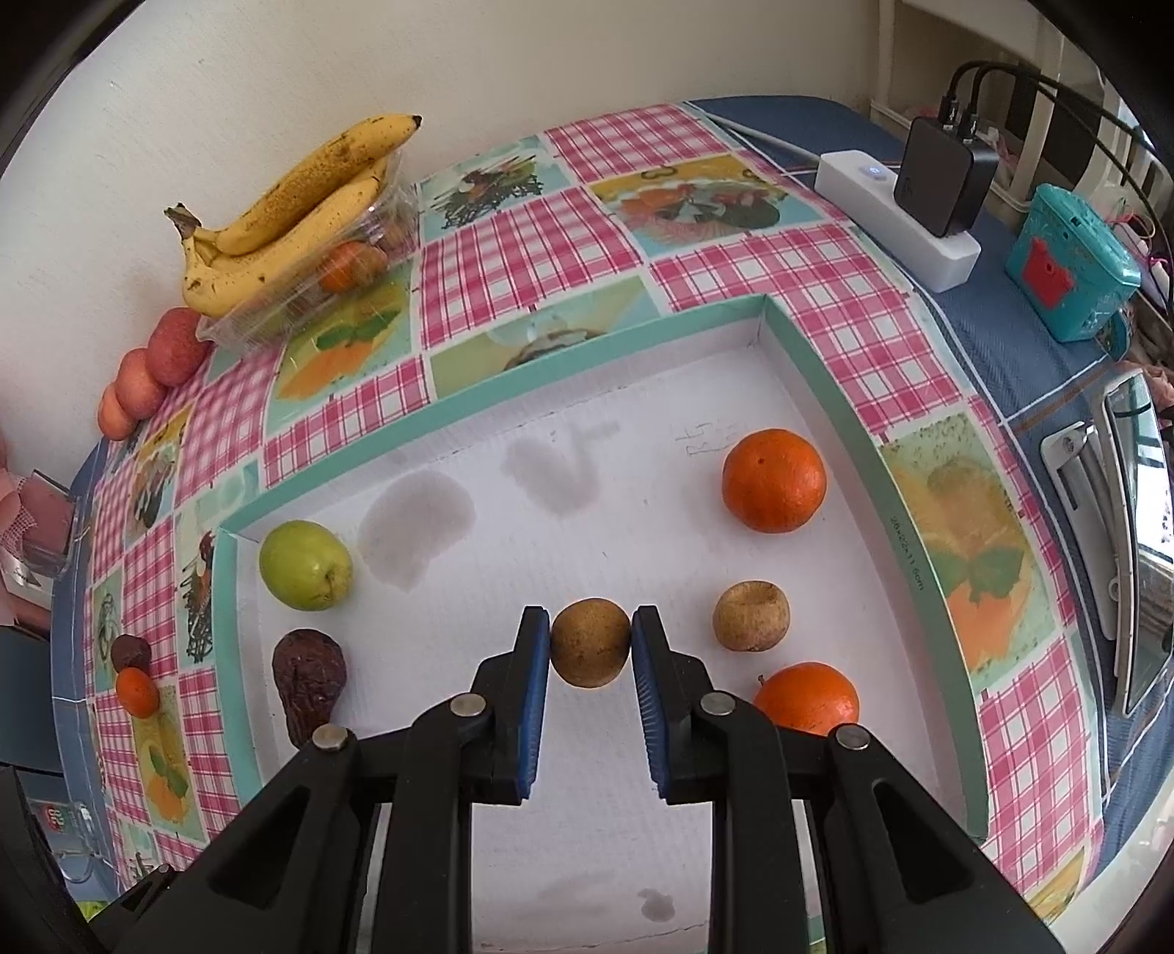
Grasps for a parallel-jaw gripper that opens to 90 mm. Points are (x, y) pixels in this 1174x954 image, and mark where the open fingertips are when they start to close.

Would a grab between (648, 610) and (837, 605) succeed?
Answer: Yes

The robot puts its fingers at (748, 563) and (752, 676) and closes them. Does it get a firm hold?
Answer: Yes

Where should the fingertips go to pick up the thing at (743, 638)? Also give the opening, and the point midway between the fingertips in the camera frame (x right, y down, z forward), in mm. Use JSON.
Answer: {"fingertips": [[715, 563], [778, 677]], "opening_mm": 46, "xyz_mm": [55, 39, 143]}

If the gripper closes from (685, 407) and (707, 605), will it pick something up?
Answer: No

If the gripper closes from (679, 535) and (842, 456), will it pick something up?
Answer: No

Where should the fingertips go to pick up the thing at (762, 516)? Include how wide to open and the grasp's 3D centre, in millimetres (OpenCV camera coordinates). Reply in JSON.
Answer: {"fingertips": [[698, 457], [836, 531]], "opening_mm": 59, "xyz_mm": [66, -4, 154]}

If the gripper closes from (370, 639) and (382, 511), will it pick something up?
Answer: No

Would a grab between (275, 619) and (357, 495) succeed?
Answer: Yes

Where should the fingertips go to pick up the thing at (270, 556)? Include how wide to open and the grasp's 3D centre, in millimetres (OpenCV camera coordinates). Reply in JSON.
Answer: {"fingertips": [[307, 636], [340, 511]], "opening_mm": 61, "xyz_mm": [-120, 31, 178]}

